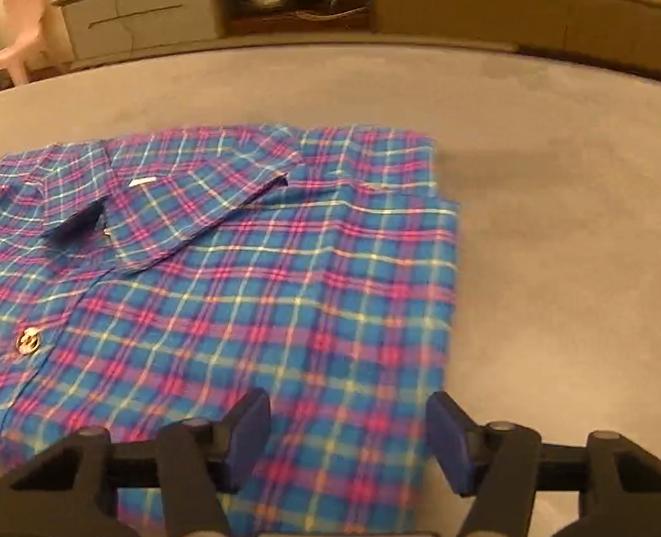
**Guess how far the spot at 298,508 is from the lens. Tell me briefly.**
Roughly 128 millimeters.

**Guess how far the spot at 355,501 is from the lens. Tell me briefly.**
Roughly 130 millimeters.

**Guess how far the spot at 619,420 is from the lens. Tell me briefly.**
Roughly 144 millimeters.

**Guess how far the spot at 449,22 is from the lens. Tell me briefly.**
Roughly 1194 millimeters.

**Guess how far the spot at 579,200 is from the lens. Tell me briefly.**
Roughly 226 millimeters.

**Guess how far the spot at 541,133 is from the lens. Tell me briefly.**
Roughly 272 millimeters.

